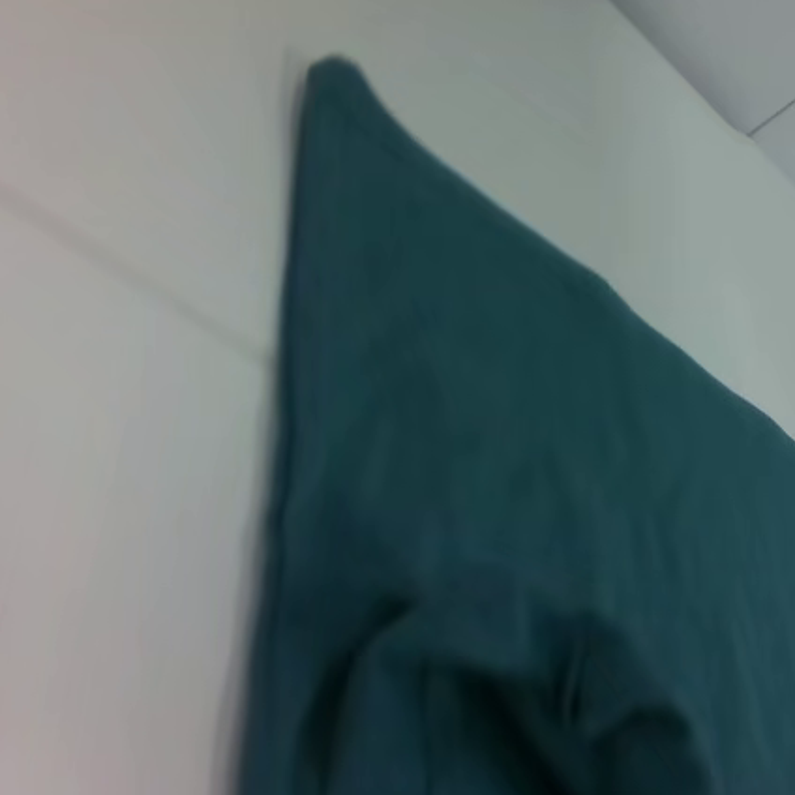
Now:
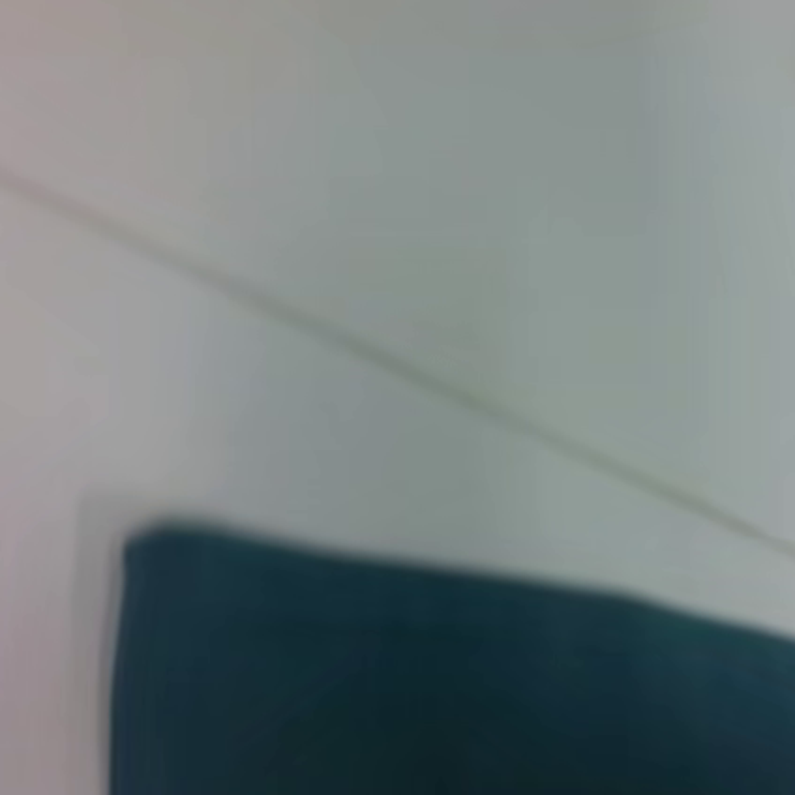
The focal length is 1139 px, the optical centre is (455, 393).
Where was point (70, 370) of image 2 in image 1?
[128, 407]
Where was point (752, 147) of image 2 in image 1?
[716, 321]
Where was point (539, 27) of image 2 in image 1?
[536, 187]
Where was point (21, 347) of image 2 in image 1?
[87, 379]
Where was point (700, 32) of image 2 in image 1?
[670, 217]
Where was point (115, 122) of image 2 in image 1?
[178, 200]
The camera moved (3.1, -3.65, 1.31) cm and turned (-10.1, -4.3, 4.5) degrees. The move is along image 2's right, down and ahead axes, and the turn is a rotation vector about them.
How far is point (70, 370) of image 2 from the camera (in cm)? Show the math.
In image 1: (128, 407)
Lens distortion: small
Without the rotation = (128, 407) rotated by (10.1, 4.3, -4.5) degrees = (210, 229)
Parallax in y = 229 − 370 = -141 px
Pixels from centre = 229 − 393 = -164 px
Depth = (focal length × move down − pixels from centre × move ahead) ÷ parallax = (1139 × (-3.65) − (-164) × 1.31) ÷ (-141) = (-4157.35 − (-214.84)) ÷ (-141) = -3942.51 ÷ (-141) = 28.0 cm
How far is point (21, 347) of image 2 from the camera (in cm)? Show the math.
In image 1: (87, 379)
Lens distortion: small
Without the rotation = (87, 379) rotated by (10.1, 4.3, -4.5) degrees = (167, 204)
Parallax in x = 167 − 21 = 146 px
Pixels from centre = 167 − 455 = -288 px
Depth = (focal length × move right − pixels from centre × move ahead) ÷ parallax = (1139 × 3.1 − (-288) × 1.31) ÷ 146 = (3530.9 − (-377.28)) ÷ 146 = 3908.18 ÷ 146 = 26.8 cm
